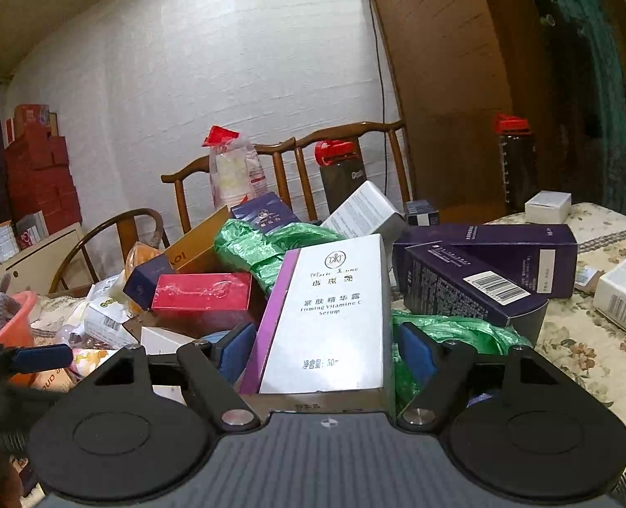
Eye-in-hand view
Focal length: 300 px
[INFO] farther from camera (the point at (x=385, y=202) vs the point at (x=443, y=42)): point at (x=443, y=42)
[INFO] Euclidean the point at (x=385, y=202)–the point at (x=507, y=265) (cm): 13.8
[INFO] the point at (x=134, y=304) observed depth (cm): 30.3
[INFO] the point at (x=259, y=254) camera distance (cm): 24.2
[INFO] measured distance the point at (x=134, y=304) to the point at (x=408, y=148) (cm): 132.6
